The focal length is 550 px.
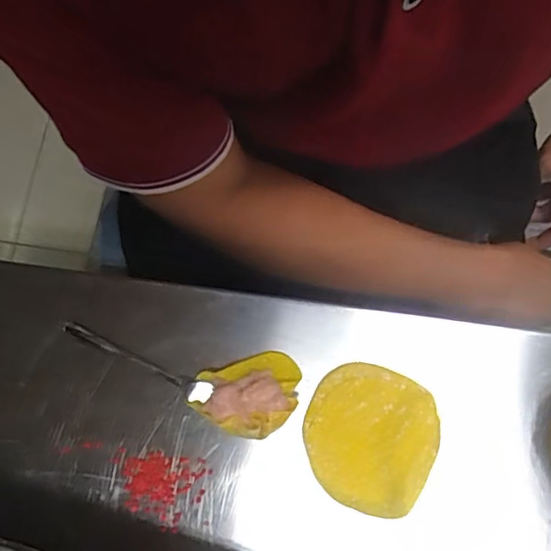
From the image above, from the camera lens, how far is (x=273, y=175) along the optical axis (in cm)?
40.3

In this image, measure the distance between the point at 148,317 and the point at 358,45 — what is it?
215 millimetres

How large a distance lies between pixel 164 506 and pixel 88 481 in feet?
0.159

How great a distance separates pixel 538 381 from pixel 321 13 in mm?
254

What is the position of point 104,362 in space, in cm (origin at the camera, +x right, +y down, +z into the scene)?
(-10.8, 5.5, 34.8)

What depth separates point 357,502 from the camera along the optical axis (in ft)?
1.052

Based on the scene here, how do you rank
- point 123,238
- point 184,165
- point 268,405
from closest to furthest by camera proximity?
point 268,405
point 184,165
point 123,238

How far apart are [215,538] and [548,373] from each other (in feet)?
0.746

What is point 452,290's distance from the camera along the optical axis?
442 millimetres

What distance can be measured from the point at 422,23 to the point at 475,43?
0.136 ft

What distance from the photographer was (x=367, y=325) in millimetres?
408

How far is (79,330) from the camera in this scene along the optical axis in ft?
1.164

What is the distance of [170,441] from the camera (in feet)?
1.101

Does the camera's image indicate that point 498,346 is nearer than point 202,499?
No

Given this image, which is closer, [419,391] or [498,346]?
[419,391]

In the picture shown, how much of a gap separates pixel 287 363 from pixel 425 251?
0.168 m

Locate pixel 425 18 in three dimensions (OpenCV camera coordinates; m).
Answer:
(0.072, -0.123, 0.264)

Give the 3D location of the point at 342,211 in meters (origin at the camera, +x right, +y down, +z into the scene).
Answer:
(0.052, -0.049, 0.424)

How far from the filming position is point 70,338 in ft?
1.164

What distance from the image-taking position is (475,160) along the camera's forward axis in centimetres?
48.2

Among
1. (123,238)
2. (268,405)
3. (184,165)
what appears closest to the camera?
(268,405)

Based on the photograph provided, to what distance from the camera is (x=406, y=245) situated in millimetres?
438

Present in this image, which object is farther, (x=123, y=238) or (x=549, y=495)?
(x=123, y=238)
